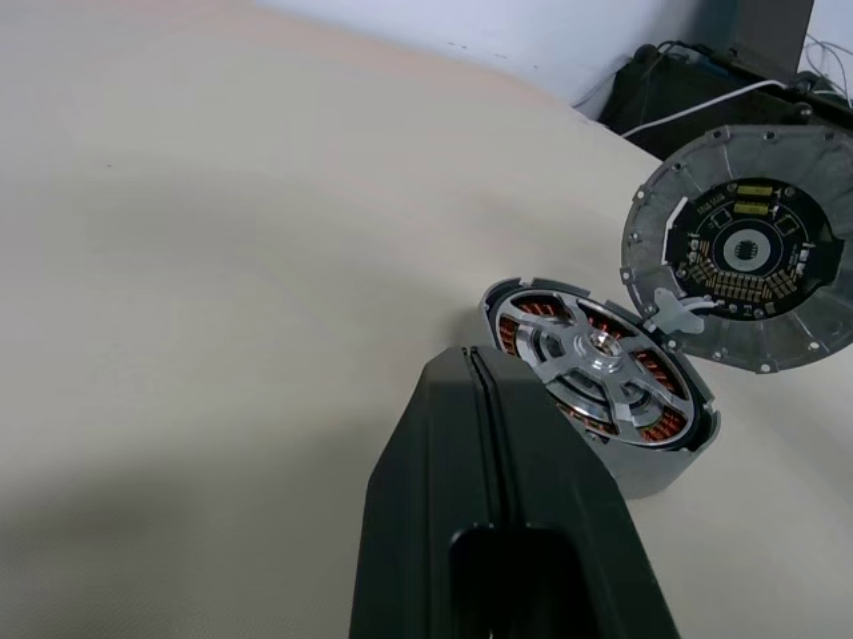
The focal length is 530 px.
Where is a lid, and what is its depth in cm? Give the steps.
Location: (739, 229)
Edges: (737, 127), (737, 366)
Span in pixels = 366 - 127 = 239 px
Actual span ~ 8.7 cm
Depth = focal length * actual span / span in pixels = 530 * 8.7 / 239 = 19.3 cm
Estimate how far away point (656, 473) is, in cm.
17.0
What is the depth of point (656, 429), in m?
0.175
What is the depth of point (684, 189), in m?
0.197
